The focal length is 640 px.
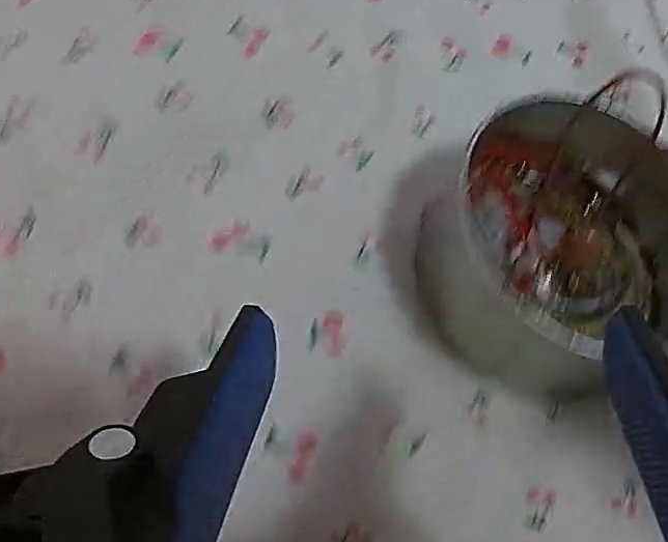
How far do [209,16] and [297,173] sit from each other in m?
0.07

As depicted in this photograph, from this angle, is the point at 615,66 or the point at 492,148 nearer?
the point at 492,148

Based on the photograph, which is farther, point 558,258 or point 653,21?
point 653,21

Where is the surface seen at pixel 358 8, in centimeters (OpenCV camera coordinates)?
(0.8, -10.9, 25.3)

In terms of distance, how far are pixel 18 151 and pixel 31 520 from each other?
153mm

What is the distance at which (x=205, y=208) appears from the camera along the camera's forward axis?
0.683 ft

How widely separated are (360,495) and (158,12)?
7.31 inches

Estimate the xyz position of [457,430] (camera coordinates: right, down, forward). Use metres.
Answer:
(0.037, 0.051, 0.194)

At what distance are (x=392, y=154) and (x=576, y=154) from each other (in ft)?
0.22

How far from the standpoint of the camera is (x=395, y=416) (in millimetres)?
193

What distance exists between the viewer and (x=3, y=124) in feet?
0.64

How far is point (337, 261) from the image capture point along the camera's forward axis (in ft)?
0.70

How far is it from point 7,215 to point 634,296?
0.704ft

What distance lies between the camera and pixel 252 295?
201 mm

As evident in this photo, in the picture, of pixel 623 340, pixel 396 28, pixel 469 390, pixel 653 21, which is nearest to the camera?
pixel 623 340

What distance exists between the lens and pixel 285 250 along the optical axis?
0.21m

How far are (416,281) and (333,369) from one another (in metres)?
0.04

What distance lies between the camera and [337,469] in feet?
0.59

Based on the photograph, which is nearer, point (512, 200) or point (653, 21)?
point (512, 200)

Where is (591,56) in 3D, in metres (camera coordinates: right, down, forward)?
(0.119, -0.098, 0.268)

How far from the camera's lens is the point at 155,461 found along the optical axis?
8.6 cm

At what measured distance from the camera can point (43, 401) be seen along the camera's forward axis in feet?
0.57

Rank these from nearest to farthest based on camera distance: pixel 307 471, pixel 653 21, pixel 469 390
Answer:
pixel 307 471 < pixel 469 390 < pixel 653 21
